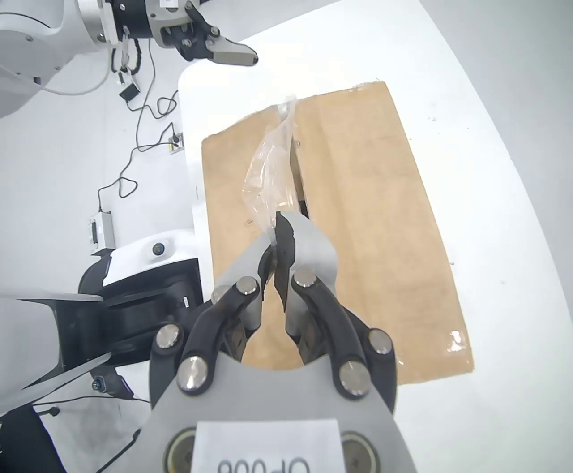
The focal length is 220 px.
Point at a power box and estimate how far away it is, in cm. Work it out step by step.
Pixel: (100, 228)
Endpoints: (89, 234), (112, 232)
Size in the image = sqrt((112 - 89)**2 + (234 - 232)**2) = 23 px
Physical size ~ 13.7 cm
Distance from the camera = focal length * physical size / size in the image = 220 * 13.7 / 23 = 131.0 cm
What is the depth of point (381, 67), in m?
0.413
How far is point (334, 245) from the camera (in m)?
0.224
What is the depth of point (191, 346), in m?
0.063
